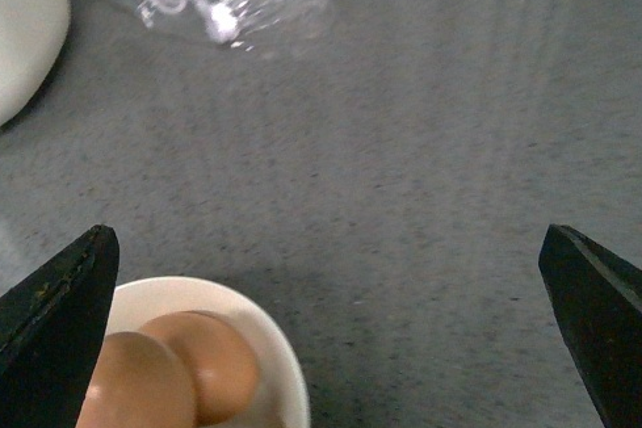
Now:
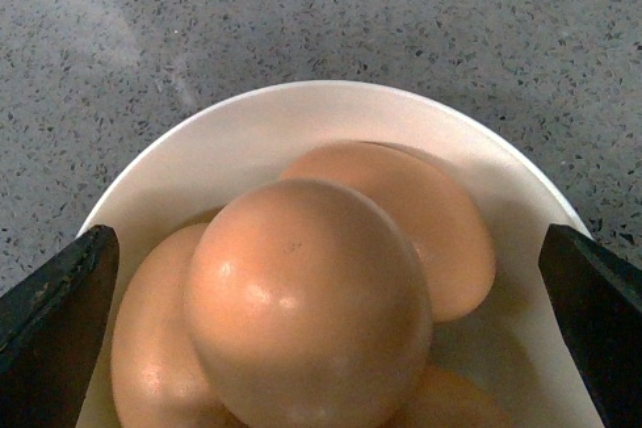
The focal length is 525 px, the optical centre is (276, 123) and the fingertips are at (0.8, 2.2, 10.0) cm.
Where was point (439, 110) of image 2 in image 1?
[221, 290]
